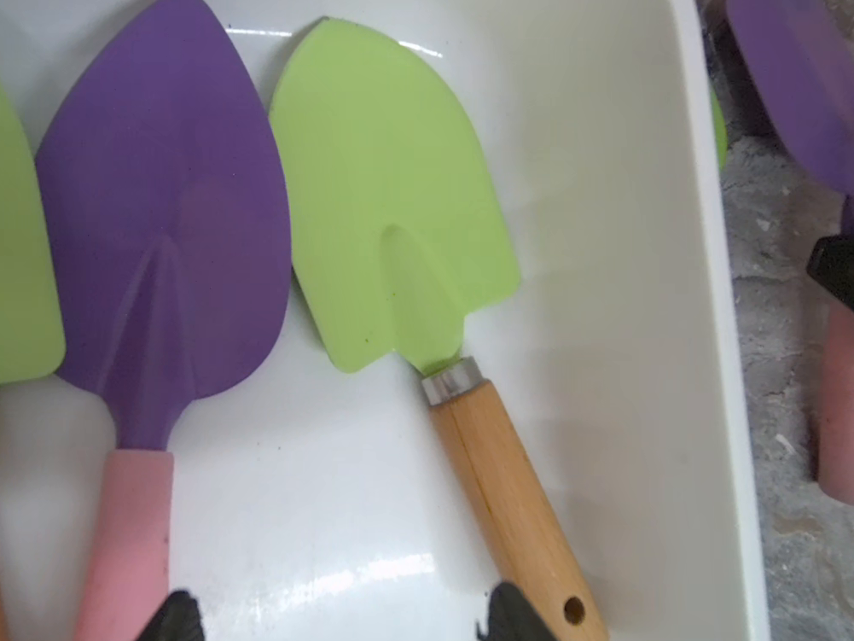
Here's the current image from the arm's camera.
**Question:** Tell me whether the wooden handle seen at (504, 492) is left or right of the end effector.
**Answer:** Right

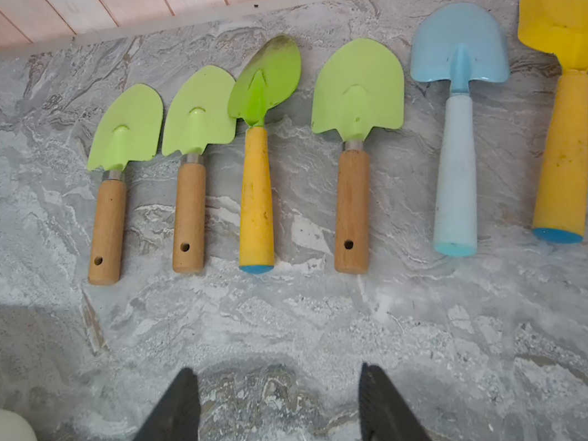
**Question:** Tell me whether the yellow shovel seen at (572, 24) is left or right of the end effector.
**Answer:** Right

